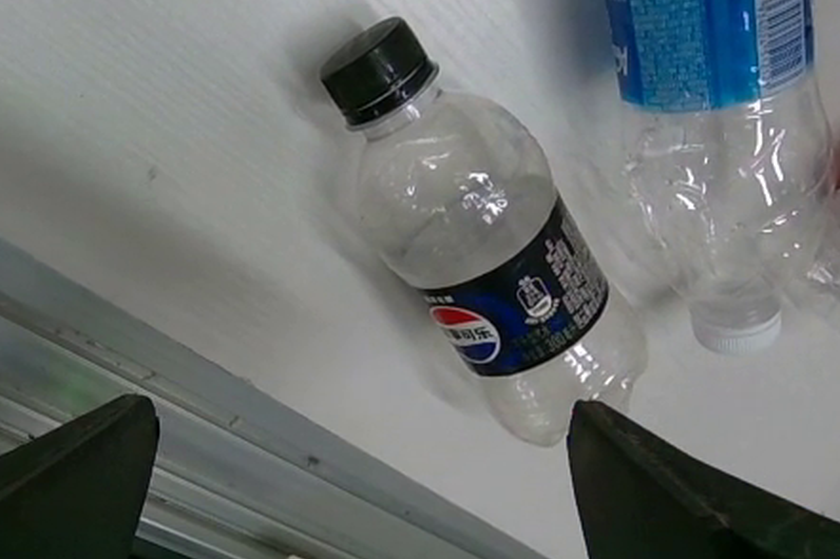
end effector to the dark-labelled bottle seen at (485, 276) axial	7.5 centimeters
end effector to the blue-labelled bottle seen at (713, 57) axial	11.1 centimeters
left/right shift for the dark-labelled bottle seen at (485, 276)	right: 3.5 centimeters
the blue-labelled bottle seen at (713, 57) L/R	right
